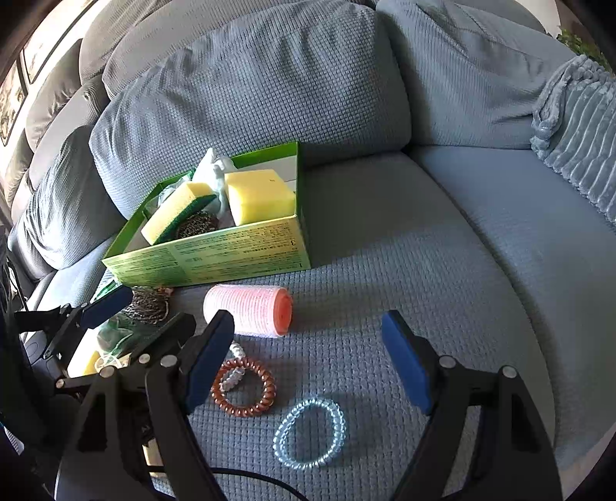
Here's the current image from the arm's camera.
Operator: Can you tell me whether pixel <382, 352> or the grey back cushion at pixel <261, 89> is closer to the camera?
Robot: pixel <382, 352>
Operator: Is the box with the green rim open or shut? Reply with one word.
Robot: Open
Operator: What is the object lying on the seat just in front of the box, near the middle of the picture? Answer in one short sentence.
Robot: It is a pink cylinder with a textured surface, resembling a hair roller.
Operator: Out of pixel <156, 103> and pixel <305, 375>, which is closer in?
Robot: pixel <305, 375>
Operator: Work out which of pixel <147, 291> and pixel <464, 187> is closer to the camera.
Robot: pixel <147, 291>
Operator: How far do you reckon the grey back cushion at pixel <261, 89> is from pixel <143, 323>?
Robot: approx. 356 mm
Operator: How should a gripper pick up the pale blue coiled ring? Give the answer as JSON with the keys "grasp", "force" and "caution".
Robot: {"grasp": "pinch one side of the ring", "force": "light", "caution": "avoid stretching the coil or snagging the sofa fabric"}
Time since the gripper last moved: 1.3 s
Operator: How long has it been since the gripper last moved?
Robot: 1.3 s
